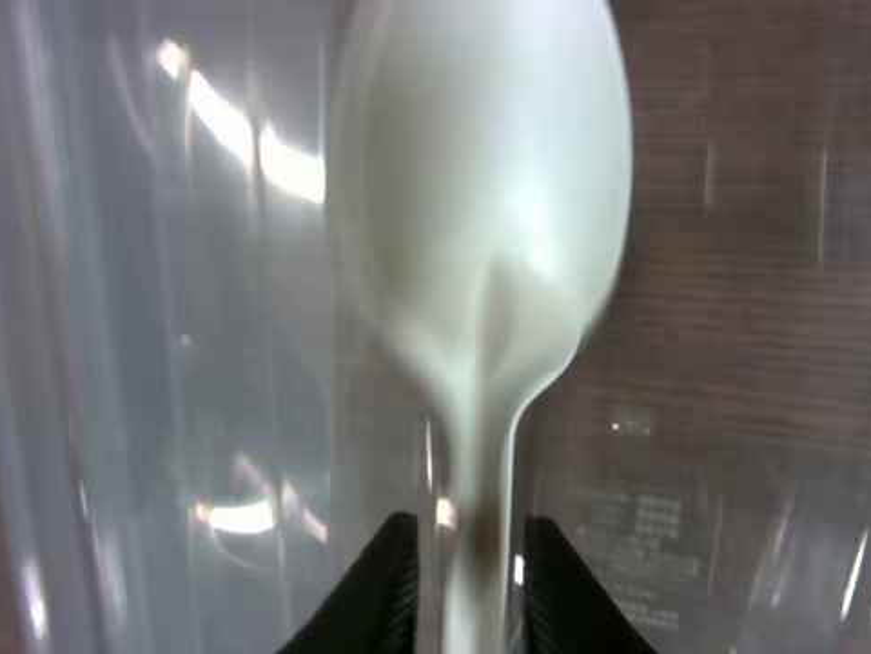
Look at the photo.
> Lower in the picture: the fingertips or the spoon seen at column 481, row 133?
The fingertips.
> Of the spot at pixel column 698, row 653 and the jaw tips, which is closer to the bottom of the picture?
The spot at pixel column 698, row 653.
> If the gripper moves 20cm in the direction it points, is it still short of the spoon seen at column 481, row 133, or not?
No.
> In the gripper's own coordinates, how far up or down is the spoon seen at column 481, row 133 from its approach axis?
Up by 5.4cm.
